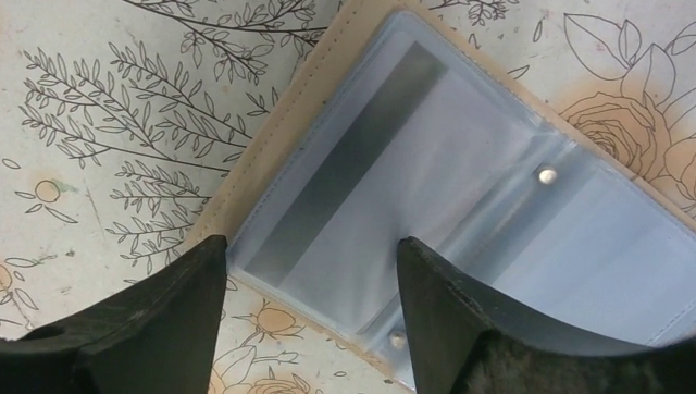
- Seen from the camera, which is farther off, point (674, 230) or point (248, 11)?
- point (674, 230)
- Let me know the depth of point (39, 53). A rough figure will do.
- 138 mm
- Judging from the image, how far is point (248, 11) from point (533, 155)? A rough figure will do.
- 97 mm
- If I'm looking through this camera, how far away is point (345, 68)? A rough figure will do.
- 141 mm
- Check whether point (621, 99) lies at a greater depth than point (541, 343).
- yes
- Give me the depth of point (533, 155). A rough figure will do.
- 149 mm
- If you stretched a string from point (345, 68) straight to point (541, 343), how long would it be? A rough figure will do.
- 97 mm
